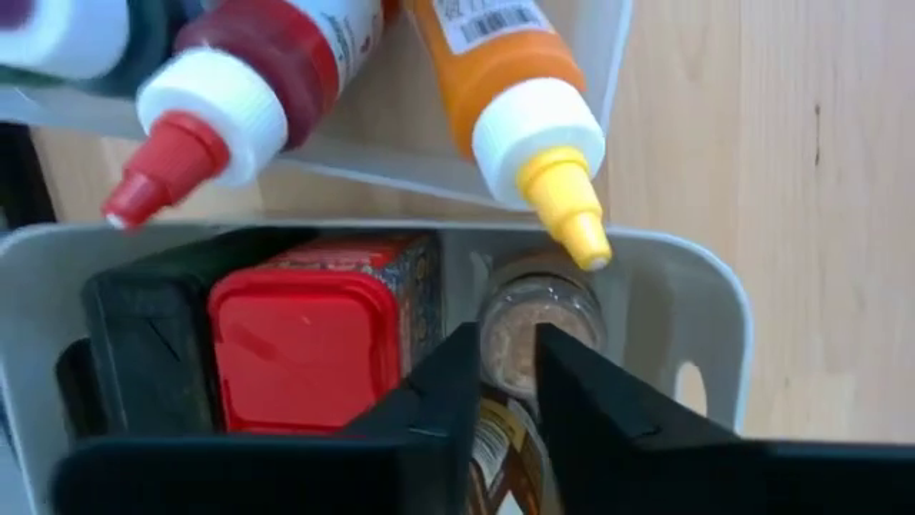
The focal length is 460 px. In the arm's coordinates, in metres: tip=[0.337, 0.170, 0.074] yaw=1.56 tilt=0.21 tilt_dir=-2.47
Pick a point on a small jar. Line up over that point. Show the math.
Small jar: pixel (541, 293)
Where the gripper would land: (508, 316)
Error right in the picture ≈ 0.009 m
Error up in the picture ≈ 0.007 m
Picture right, in the arm's axes = (cos(yaw), sin(yaw)) = (cos(1.56), sin(1.56)) = (0.011, 1.000)
Picture up, in the arm's axes = (-sin(yaw), cos(yaw)) = (-1.000, 0.011)
Move = error right × picture right + error up × picture up = 0.009 × (0.011, 1.000) + 0.007 × (-1.000, 0.011) = (-0.007, 0.009) m
Goal = tip + move = (0.337, 0.170) + (-0.007, 0.009) = (0.330, 0.179) m
Distance to move = √((-0.007)² + 0.009²) = 0.011 m
Lined up already (within 0.02 m)? 0.011 < 0.02, so yes
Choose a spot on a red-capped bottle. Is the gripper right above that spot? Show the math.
Red-capped bottle: pixel (233, 102)
Where the gripper would land: (508, 316)
Error right in the picture ≈ -0.057 m
Error up in the picture ≈ 0.053 m
Picture right, in the arm's axes = (cos(yaw), sin(yaw)) = (cos(1.56), sin(1.56)) = (0.011, 1.000)
Picture up, in the arm's axes = (-sin(yaw), cos(yaw)) = (-1.000, 0.011)
Move = error right × picture right + error up × picture up = -0.057 × (0.011, 1.000) + 0.053 × (-1.000, 0.011) = (-0.054, -0.056) m
Goal = tip + move = (0.337, 0.170) + (-0.054, -0.056) = (0.283, 0.114) m
Distance to move = √((-0.054)² + (-0.056)²) = 0.078 m
Lined up (within 0.02 m)? 0.078 ≥ 0.02, so no
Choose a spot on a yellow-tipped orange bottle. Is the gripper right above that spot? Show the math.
Yellow-tipped orange bottle: pixel (525, 128)
Where the gripper would land: (508, 316)
Error right in the picture ≈ 0.003 m
Error up in the picture ≈ 0.048 m
Picture right, in the arm's axes = (cos(yaw), sin(yaw)) = (cos(1.56), sin(1.56)) = (0.011, 1.000)
Picture up, in the arm's axes = (-sin(yaw), cos(yaw)) = (-1.000, 0.011)
Move = error right × picture right + error up × picture up = 0.003 × (0.011, 1.000) + 0.048 × (-1.000, 0.011) = (-0.048, 0.004) m
Goal = tip + move = (0.337, 0.170) + (-0.048, 0.004) = (0.289, 0.174) m
Distance to move = √((-0.048)² + 0.004²) = 0.048 m
Lined up (within 0.02 m)? 0.048 ≥ 0.02, so no
